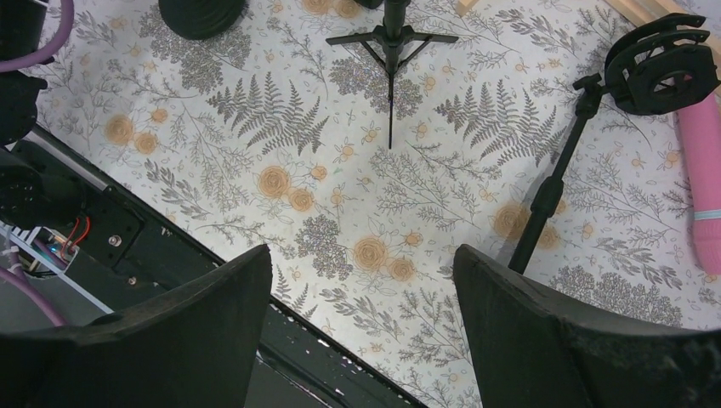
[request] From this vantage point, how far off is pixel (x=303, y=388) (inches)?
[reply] 17.1 inches
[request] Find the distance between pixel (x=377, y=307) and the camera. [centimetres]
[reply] 43.7 centimetres
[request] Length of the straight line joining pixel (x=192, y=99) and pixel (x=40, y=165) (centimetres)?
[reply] 21.1 centimetres
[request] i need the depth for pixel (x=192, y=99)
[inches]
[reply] 18.3 inches
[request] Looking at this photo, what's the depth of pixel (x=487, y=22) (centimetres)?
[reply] 45.1 centimetres
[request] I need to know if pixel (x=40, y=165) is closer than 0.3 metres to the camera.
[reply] No
